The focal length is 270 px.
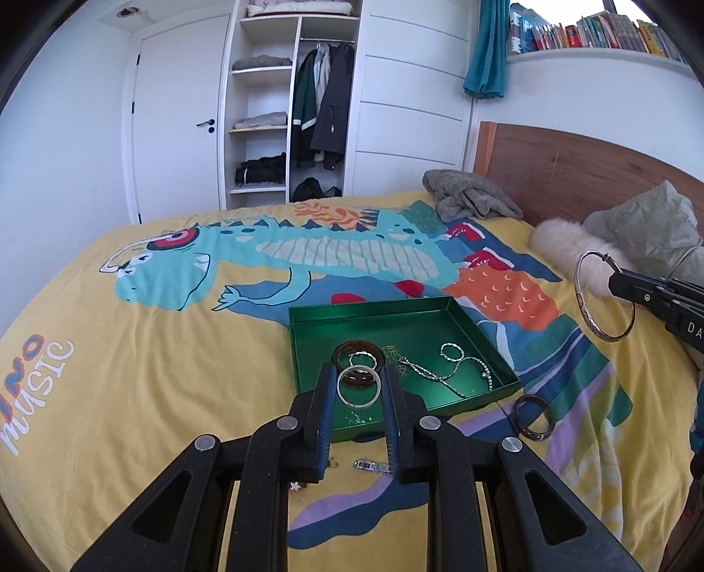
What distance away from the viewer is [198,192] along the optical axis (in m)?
1.77

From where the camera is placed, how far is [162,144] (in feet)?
4.78

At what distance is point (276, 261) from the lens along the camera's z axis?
606 mm

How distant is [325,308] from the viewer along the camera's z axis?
0.44m

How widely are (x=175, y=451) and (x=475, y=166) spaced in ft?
5.35

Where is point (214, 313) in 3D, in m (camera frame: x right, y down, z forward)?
(-0.255, 0.024, 0.434)

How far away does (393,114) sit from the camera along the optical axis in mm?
1248

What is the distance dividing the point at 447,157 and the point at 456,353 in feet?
4.79

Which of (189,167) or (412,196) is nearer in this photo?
(412,196)

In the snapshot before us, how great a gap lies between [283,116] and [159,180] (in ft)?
4.01

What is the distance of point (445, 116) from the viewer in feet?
4.20

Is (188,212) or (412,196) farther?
(188,212)

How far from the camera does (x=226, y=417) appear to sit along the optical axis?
0.28 meters

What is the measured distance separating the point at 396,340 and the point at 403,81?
147.8 centimetres

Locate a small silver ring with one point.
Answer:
[359, 386]

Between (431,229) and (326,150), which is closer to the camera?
(431,229)

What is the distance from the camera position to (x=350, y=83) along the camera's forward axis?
114.9 cm

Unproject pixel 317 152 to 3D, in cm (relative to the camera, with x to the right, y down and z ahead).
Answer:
(-24.6, -89.2, 146.0)
